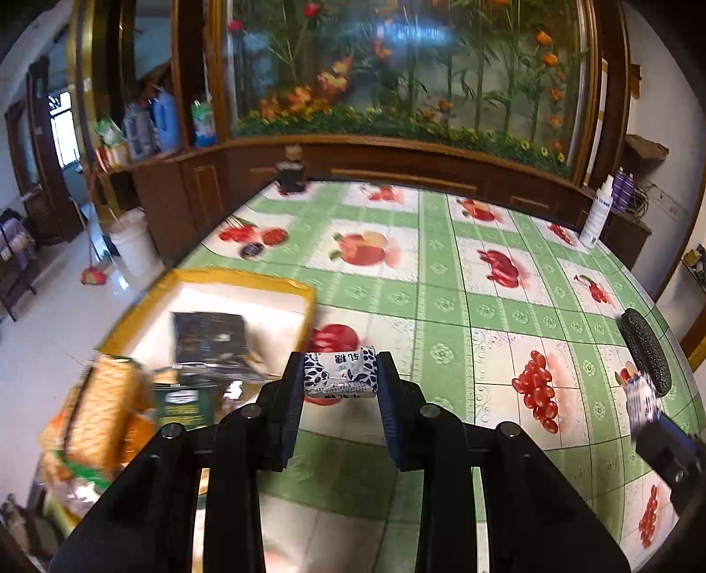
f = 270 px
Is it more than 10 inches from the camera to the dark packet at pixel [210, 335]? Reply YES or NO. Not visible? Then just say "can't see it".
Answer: NO
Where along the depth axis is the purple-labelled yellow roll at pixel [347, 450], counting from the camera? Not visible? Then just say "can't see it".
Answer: can't see it
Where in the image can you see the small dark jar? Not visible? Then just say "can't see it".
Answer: [291, 172]
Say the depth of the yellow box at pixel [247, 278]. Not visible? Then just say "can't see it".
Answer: about 10.2 inches
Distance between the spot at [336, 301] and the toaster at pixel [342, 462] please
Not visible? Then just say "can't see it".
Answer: can't see it
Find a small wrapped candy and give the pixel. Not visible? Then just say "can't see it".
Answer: [341, 373]
